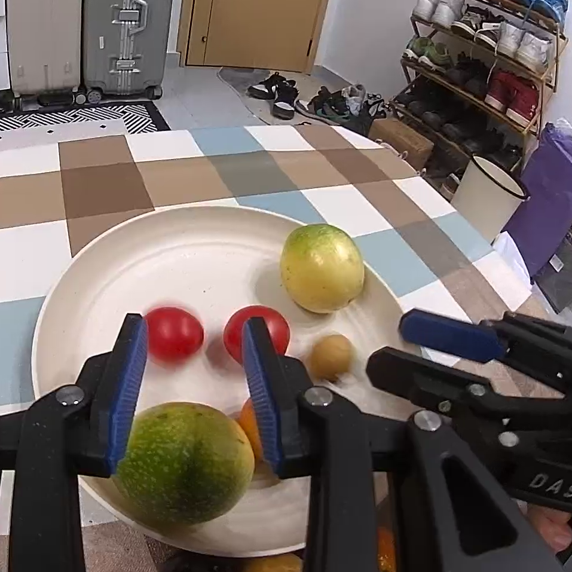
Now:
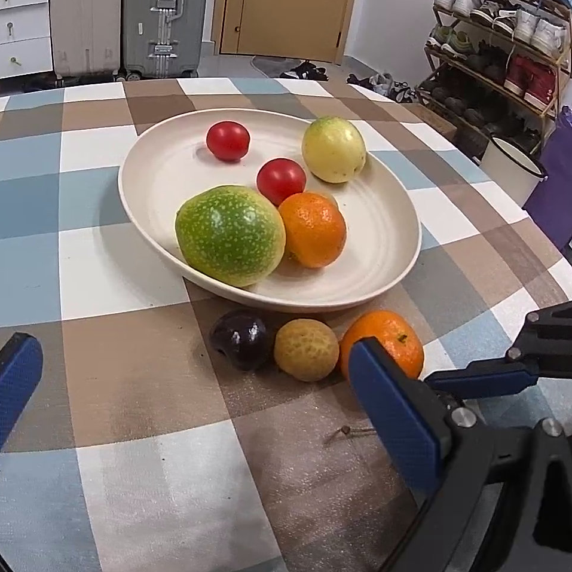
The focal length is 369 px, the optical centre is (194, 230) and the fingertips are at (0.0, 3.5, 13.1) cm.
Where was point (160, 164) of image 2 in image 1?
[96, 296]
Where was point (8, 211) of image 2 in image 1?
out of view
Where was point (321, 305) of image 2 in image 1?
[295, 549]
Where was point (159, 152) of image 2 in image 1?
[95, 279]
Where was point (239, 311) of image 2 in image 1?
[195, 556]
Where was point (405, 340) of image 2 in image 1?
out of view
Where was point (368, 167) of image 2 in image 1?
[364, 289]
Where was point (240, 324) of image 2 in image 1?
out of view
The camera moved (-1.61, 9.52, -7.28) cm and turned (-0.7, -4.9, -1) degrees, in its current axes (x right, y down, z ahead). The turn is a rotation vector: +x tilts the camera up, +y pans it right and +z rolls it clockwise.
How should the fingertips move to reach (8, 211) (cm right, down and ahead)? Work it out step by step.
In image 1: out of view, so can't triangulate
Depth by eye ≈ 25.7 cm
Right of the camera ≈ -14.2 cm
Down from the camera ≈ -1.4 cm
From the fingertips = (right, down, depth) - fingertips = (-14.2, -1.4, 25.7) - (0.0, 3.5, 13.1) = (-14.2, -4.9, 12.6) cm
If I closed now, would that point be between the fingertips? no
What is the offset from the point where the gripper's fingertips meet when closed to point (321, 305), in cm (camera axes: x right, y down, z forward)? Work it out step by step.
In image 1: (295, 549)
Lens distortion: too large to triangulate
Depth by eye ≈ 17.8 cm
Right of the camera ≈ 6.5 cm
Down from the camera ≈ 3.8 cm
From the fingertips = (right, down, depth) - fingertips = (6.5, 3.8, 17.8) - (0.0, 3.5, 13.1) = (6.5, 0.3, 4.7) cm
If I closed now, would that point be between the fingertips? no
